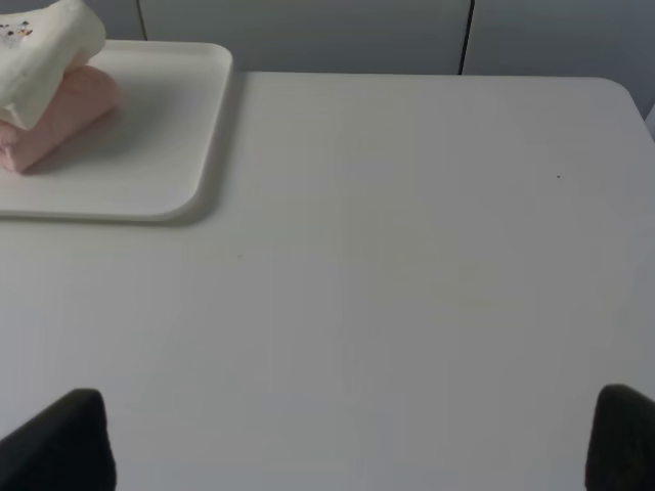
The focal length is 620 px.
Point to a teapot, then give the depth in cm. I can't find the teapot in this picture.
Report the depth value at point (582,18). around 62.7 cm
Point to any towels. (46,97)
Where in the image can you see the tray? (165,153)
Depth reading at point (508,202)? around 48.5 cm
